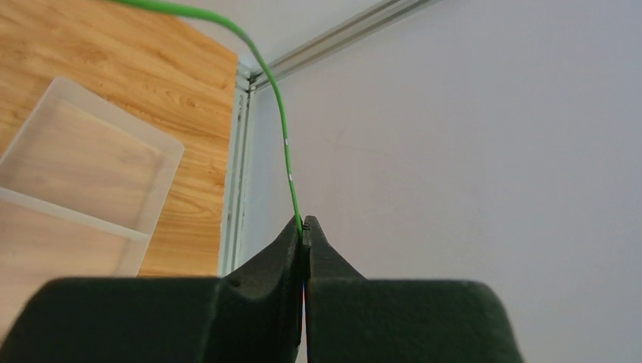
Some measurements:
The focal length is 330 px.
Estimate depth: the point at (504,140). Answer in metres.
0.395 m
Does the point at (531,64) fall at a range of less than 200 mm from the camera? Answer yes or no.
no
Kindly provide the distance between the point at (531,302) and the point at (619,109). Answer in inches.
8.6 in
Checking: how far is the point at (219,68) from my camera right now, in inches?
25.0 in
